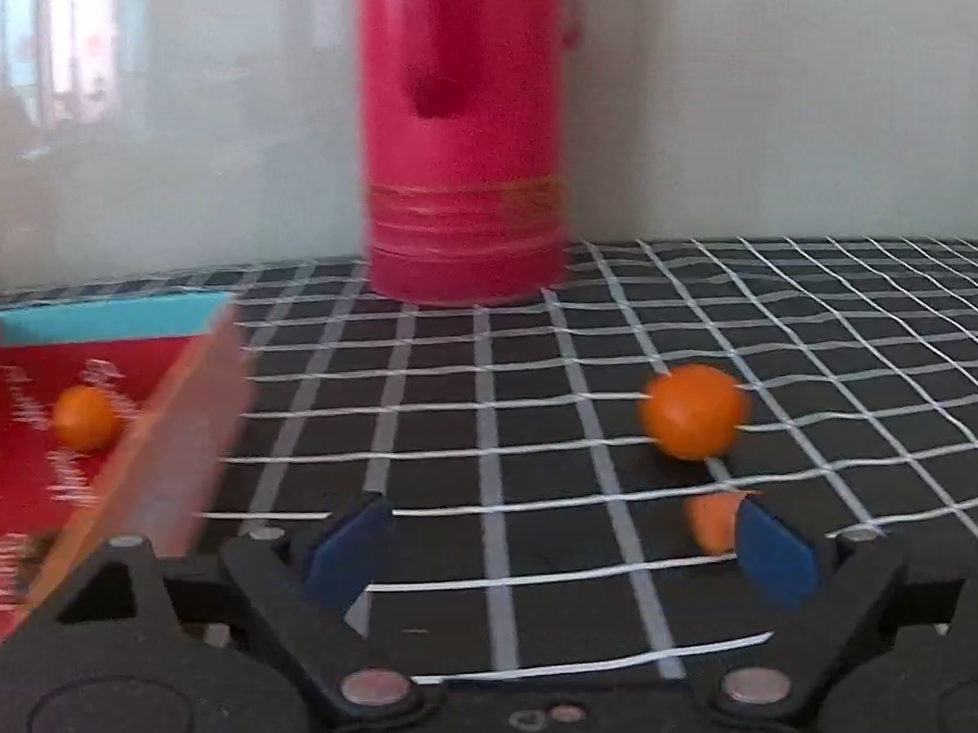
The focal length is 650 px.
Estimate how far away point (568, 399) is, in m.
0.31
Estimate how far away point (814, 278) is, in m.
0.47
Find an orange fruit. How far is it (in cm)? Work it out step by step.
Location: (693, 408)
Endpoints: (646, 388), (736, 433)
Span in the image = √((736 - 646)² + (433 - 388)²) = 101 px
Physical span ≈ 4.0 cm
Distance = focal length × physical span / span in the image = 650 × 4.0 / 101 = 25.7 cm
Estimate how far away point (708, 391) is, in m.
0.25
